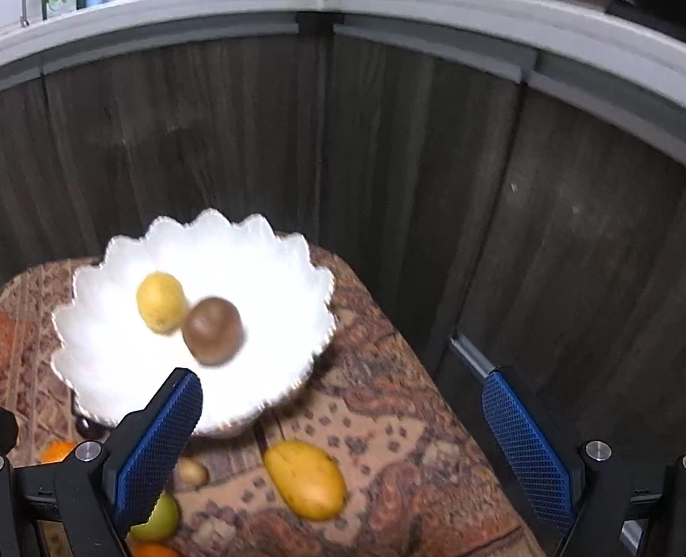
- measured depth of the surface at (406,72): 39.6 centimeters
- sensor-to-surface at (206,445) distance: 29.6 centimeters
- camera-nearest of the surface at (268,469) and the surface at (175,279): the surface at (268,469)
